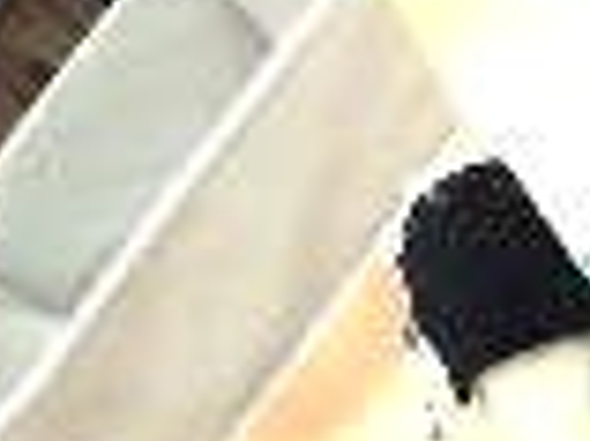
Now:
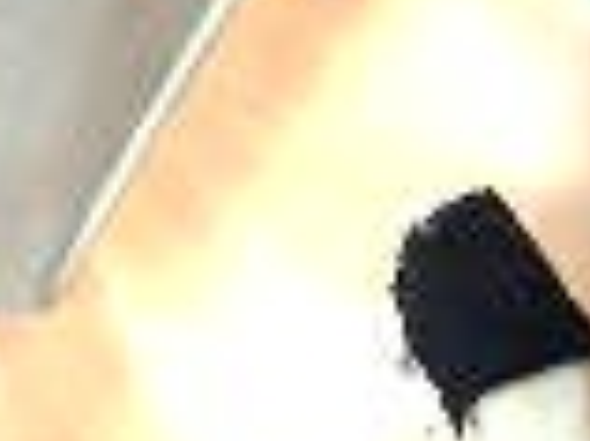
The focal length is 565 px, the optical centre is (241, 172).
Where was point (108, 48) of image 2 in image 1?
[276, 330]
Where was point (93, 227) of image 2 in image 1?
[236, 435]
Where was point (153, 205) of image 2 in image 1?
[288, 425]
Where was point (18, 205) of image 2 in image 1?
[200, 420]
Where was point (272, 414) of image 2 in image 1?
out of view
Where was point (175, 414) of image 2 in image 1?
out of view
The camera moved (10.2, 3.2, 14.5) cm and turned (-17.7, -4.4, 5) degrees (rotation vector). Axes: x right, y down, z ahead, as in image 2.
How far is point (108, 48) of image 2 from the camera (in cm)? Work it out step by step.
Match in image 1: (276, 330)
Lens distortion: small
Without the rotation = (276, 330) rotated by (17.7, 4.4, -5) degrees = (324, 147)
Parallax in x = 324 − 108 = 216 px
Pixels from centre = 324 − 241 = 83 px
Depth = (focal length × move right − pixels from centre × move ahead) ÷ parallax = (565 × 10.2 − 83 × 14.5) ÷ 216 = (5763 − 1203.5) ÷ 216 = 4559.5 ÷ 216 = 21.1 cm
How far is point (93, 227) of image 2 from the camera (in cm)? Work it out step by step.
Match in image 1: (236, 435)
Lens distortion: too large to triangulate
Depth by eye ≈ 24.6 cm
